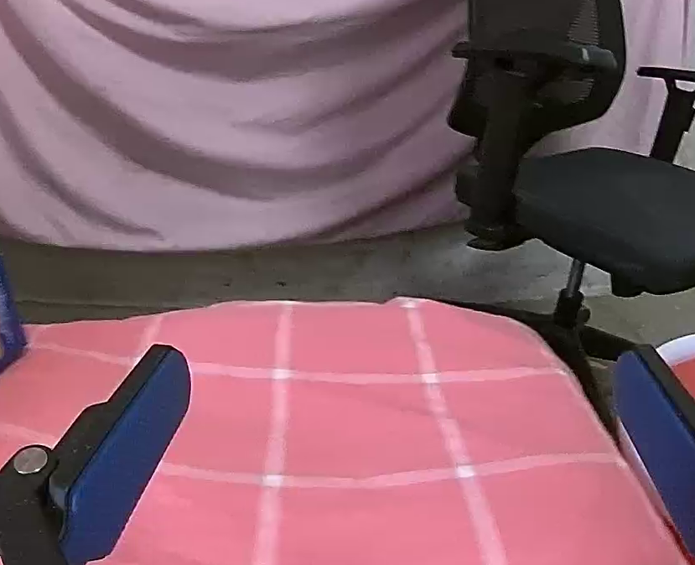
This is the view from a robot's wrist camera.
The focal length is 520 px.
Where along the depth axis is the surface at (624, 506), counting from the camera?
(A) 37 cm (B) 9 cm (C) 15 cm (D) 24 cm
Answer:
D
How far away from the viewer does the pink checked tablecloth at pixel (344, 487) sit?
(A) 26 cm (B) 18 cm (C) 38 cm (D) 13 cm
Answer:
A
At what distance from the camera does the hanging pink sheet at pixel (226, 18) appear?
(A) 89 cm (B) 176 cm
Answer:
A
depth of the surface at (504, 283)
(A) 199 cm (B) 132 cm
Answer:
B
